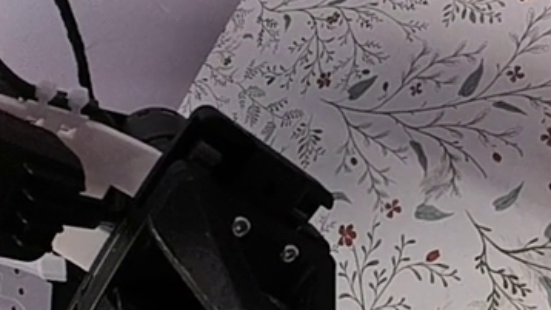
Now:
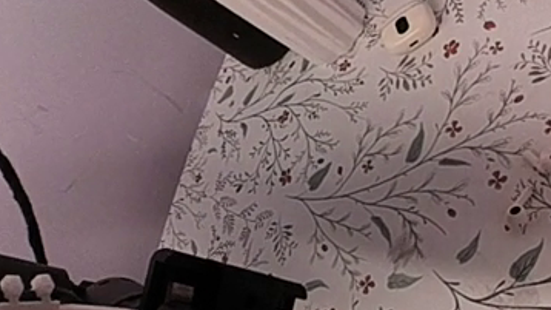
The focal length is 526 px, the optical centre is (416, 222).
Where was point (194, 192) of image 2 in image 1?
[220, 74]
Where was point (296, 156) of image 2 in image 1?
[340, 61]
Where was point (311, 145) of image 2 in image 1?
[358, 54]
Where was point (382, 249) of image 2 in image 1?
[416, 176]
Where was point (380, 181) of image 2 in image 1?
[427, 107]
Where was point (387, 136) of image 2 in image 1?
[442, 63]
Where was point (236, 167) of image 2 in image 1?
[271, 58]
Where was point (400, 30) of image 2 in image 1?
out of view
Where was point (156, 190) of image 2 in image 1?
[178, 64]
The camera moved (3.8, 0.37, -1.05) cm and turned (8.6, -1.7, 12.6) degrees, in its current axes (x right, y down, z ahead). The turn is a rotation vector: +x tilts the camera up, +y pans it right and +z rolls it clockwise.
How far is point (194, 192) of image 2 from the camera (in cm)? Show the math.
Same point in image 1: (220, 74)
Lens distortion: too large to triangulate
Depth by eye ≈ 62.3 cm
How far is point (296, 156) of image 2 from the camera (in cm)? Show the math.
Same point in image 1: (340, 61)
Lens distortion: too large to triangulate
Depth by eye ≈ 51.6 cm
